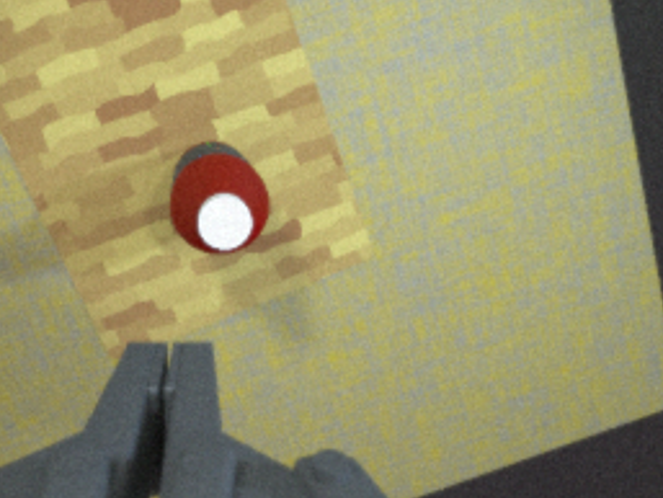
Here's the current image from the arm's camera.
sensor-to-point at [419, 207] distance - 0.546 meters.
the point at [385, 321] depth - 0.567 meters.
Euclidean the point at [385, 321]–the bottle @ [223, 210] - 0.274 meters.
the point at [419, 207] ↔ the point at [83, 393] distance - 0.344 meters.
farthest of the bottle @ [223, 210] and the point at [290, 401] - The point at [290, 401].
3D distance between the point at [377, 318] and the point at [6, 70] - 0.382 meters.
